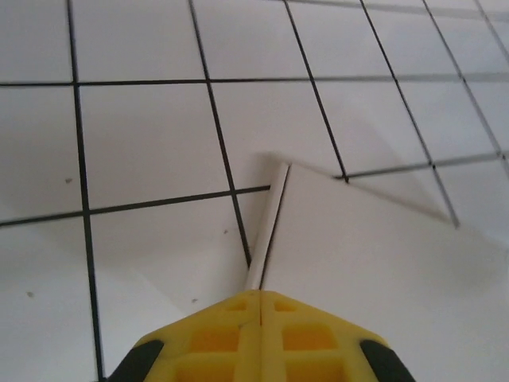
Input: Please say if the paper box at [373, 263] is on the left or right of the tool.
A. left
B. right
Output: B
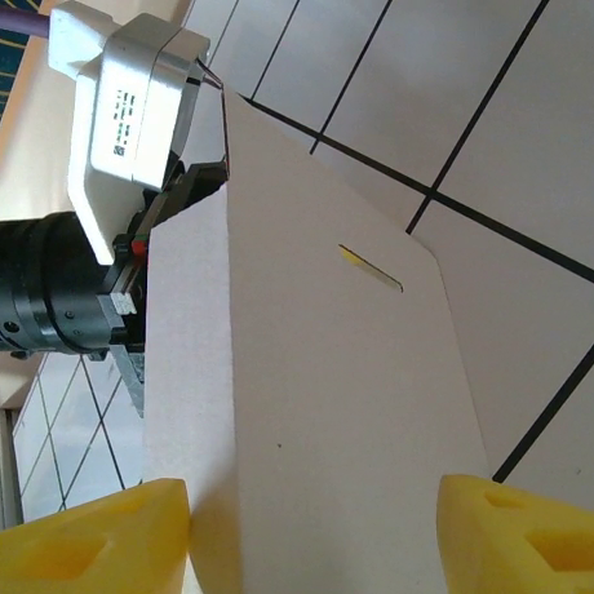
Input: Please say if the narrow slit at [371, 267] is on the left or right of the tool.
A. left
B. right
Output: B
